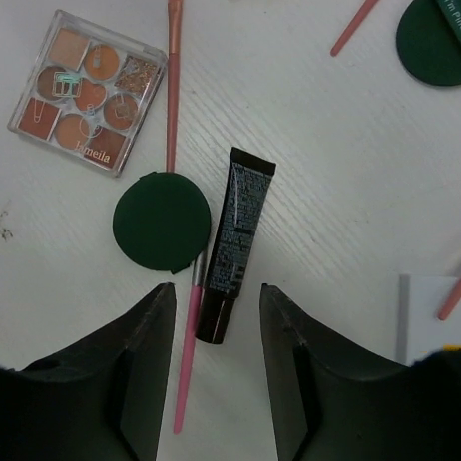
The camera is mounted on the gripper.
From the viewpoint of someone looking out from the camera, is the eyeshadow palette on their left or right?
left
If this image were shown on a transparent display and viewed from its back, is the dark green disc to the left or right of the black tube?
right
Viewing this image upside down (turned, not mirrored), which side of the dark green disc is the eyeshadow palette on, right or left?
right
